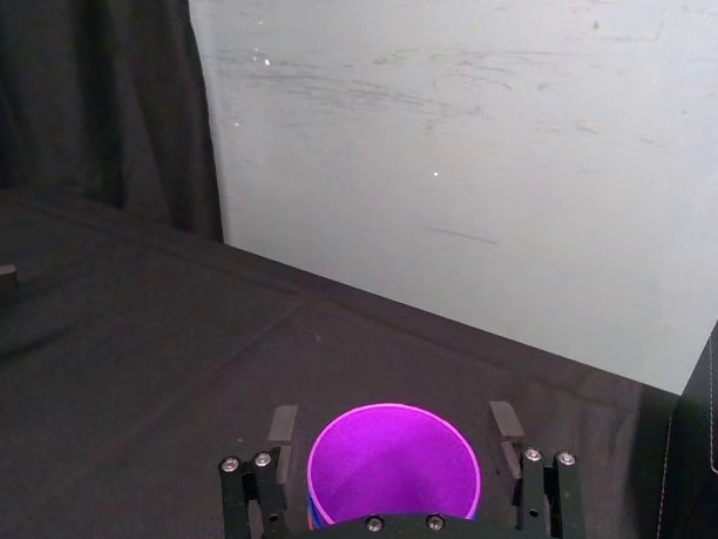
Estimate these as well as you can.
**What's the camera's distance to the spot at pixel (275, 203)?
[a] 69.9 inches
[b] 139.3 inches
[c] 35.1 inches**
c

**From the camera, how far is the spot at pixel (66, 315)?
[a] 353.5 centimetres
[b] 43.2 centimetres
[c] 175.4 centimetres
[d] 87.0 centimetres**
b

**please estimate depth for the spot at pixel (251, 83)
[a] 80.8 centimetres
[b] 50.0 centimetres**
a

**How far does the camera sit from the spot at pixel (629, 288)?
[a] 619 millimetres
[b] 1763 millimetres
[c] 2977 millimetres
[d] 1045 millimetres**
a

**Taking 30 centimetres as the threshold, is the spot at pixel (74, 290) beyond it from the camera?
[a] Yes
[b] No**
a

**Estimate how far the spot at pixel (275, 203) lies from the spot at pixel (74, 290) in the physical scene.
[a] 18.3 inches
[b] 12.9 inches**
a

